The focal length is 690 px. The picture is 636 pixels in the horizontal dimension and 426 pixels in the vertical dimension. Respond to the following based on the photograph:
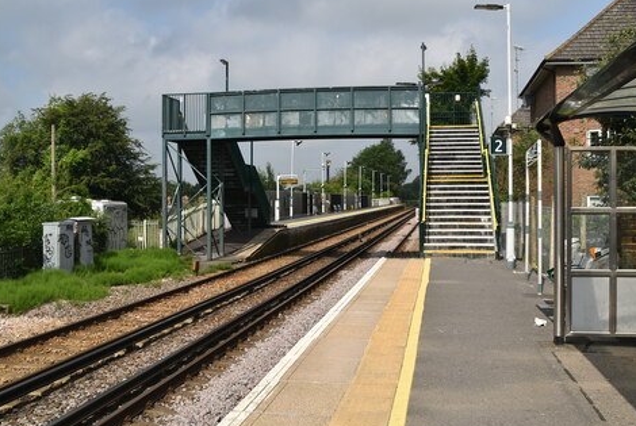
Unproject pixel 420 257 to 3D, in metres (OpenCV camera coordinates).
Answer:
(3.28, 1.43, 22.29)

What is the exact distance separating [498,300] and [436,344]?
4032 millimetres

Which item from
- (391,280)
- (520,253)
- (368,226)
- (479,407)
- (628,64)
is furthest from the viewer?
(368,226)

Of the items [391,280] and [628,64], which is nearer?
[628,64]

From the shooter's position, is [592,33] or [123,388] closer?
[123,388]

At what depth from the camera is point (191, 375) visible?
8403mm

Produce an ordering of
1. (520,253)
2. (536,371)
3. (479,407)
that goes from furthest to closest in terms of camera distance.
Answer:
(520,253), (536,371), (479,407)

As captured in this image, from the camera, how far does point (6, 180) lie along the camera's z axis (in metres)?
18.6

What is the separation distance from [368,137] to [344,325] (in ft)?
41.3

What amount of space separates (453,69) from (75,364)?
1850 inches

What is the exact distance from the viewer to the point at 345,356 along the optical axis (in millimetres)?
8671

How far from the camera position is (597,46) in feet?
86.2

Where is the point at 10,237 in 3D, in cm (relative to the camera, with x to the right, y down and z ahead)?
(-729, 57, 1645)

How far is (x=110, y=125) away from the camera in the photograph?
145ft

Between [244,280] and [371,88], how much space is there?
799 centimetres

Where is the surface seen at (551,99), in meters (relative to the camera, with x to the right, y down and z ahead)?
(9.52, -4.64, 28.15)

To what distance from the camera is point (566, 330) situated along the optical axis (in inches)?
338

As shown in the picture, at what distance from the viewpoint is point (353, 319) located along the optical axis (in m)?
11.3

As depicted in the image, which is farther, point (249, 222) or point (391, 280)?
point (249, 222)

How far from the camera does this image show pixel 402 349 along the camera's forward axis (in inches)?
345

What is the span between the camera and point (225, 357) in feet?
31.0

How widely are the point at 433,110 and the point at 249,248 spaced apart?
14.6m

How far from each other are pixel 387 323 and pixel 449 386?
355 cm
